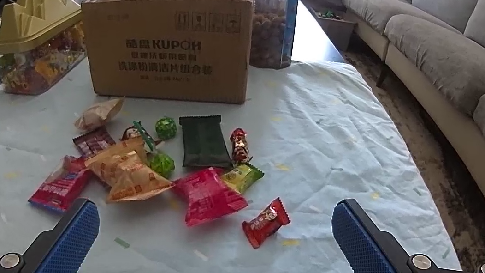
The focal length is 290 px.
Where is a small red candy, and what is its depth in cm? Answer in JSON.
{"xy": [265, 221], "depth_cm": 22.4}
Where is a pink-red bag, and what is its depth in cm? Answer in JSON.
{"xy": [211, 201], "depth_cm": 23.0}
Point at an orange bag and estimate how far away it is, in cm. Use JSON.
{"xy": [131, 175], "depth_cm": 23.6}
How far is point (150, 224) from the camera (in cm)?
23.7
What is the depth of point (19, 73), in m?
0.399
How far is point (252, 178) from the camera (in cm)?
27.7
